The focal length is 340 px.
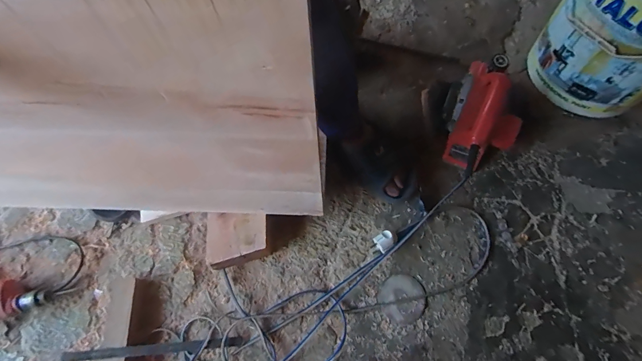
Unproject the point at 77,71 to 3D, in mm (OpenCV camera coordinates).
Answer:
(-191, -86, 267)

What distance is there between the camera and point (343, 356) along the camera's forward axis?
2.064 ft

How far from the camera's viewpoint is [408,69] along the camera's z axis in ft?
2.750

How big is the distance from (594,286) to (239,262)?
69.0 centimetres

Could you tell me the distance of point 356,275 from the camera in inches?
26.84

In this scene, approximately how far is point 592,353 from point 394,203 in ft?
1.446

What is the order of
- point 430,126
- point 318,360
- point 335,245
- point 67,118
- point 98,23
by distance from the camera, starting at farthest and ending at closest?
point 430,126, point 335,245, point 318,360, point 67,118, point 98,23

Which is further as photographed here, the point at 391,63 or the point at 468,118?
the point at 391,63

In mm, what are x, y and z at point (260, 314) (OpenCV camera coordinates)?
(-117, 258, 657)

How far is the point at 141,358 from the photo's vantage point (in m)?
0.634

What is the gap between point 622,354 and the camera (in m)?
0.614

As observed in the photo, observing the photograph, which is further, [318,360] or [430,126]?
[430,126]

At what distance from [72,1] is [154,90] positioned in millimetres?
91

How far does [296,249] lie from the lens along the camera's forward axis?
27.93 inches

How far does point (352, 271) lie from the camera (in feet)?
2.251

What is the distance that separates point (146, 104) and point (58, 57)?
2.86 inches

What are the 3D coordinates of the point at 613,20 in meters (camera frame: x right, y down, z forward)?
(0.521, -0.284, 0.606)

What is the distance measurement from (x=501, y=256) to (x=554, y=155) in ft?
0.906

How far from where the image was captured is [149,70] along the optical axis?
26.3 cm

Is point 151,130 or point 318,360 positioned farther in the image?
point 318,360

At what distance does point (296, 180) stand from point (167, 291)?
0.416 meters

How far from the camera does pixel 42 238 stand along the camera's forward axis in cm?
74.0

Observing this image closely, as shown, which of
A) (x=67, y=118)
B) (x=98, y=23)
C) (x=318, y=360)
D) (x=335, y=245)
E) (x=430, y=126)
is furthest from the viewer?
(x=430, y=126)
